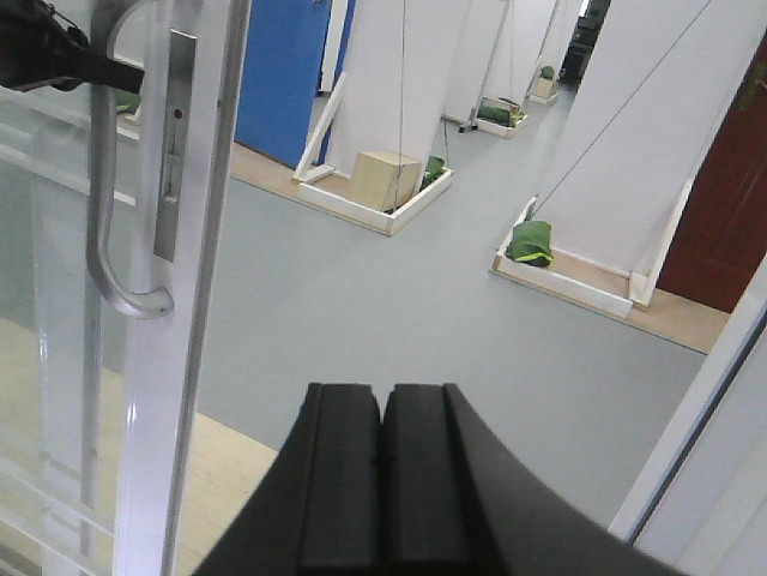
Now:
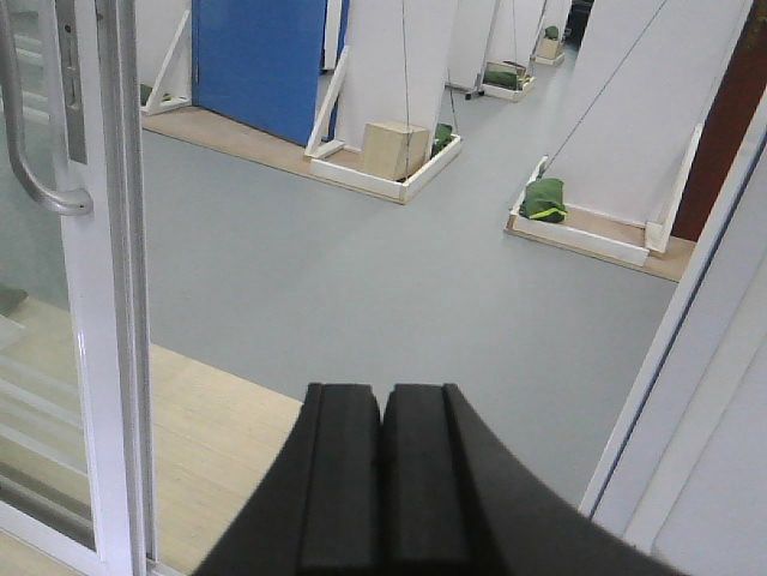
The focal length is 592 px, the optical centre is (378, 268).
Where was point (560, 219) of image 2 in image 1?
[546, 263]
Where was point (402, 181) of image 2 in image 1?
[389, 213]
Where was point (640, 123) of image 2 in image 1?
[631, 173]
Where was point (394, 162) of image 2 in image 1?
[384, 193]
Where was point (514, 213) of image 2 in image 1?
[501, 253]
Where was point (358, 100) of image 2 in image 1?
[352, 126]
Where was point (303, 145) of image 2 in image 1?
[293, 168]
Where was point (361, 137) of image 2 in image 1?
[352, 165]
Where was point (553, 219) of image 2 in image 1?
[539, 263]
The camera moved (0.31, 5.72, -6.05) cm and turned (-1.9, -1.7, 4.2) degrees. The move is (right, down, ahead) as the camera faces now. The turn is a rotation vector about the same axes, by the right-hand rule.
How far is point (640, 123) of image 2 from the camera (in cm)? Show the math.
Match in image 1: (631, 173)
Lens distortion: small
Without the rotation = (631, 173) rotated by (1.9, 1.7, -4.2) degrees = (645, 132)
Parallax in y = 132 − 123 = 9 px, too small to triangulate
Depth by eye ≈ 284.9 cm
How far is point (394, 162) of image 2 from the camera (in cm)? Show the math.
Match in image 1: (384, 193)
Lens distortion: small
Without the rotation = (384, 193) rotated by (1.9, 1.7, -4.2) degrees = (395, 172)
Parallax in y = 172 − 162 = 10 px
Pixels from centre = 172 − 268 = -96 px
Depth = (focal length × move down − pixels from centre × move ahead) ÷ parallax = (592 × 5.72 − (-96) × (-6.05)) ÷ 10 = (3386.24 − 580.8) ÷ 10 = 2805.44 ÷ 10 = 280.5 cm
